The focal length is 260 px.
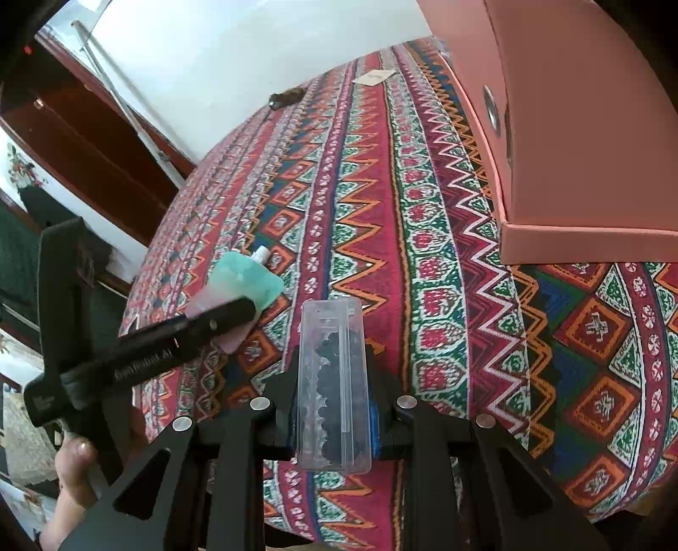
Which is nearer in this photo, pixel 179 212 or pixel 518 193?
pixel 518 193

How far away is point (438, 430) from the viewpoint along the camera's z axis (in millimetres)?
62

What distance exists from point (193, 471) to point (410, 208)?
0.572ft

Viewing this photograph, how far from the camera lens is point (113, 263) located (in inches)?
67.20

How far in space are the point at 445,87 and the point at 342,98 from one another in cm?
18.1

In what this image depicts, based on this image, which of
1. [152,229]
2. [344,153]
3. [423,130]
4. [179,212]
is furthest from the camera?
[152,229]

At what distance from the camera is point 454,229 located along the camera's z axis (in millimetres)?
137

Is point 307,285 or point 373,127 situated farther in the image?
point 373,127

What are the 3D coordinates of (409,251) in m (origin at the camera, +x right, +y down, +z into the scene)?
(0.044, -0.022, 0.146)

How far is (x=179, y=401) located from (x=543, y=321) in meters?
0.277

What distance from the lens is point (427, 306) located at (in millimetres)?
125

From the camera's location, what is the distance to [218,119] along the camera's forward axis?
0.729 meters

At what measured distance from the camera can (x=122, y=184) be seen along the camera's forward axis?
3.687 ft

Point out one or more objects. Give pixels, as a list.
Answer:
- clear ribbed case (333, 382)

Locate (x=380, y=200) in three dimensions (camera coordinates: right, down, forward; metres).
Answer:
(0.034, -0.064, 0.179)

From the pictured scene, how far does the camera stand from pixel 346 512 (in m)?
0.092

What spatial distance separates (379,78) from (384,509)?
1.714 feet

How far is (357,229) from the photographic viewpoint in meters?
0.177
